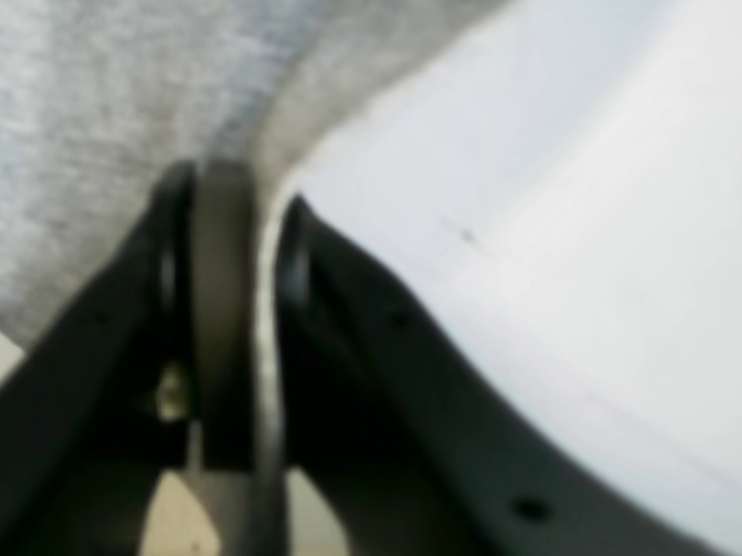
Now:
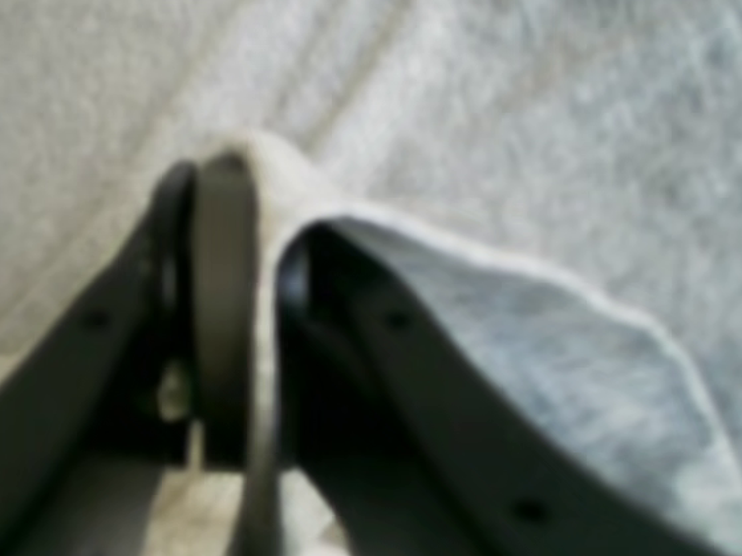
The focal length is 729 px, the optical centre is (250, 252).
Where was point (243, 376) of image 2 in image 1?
moved
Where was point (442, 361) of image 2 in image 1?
on the gripper
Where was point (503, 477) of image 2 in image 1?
on the gripper
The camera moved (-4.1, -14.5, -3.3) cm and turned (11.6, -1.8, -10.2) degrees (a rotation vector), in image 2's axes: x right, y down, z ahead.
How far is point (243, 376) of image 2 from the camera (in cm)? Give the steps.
Same point in image 1: it moved, so can't triangulate
Estimated depth ≈ 9.2 cm
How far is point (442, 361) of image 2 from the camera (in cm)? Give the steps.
Same point in image 1: it moves with the camera, so can't triangulate
Estimated depth ≈ 7.7 cm
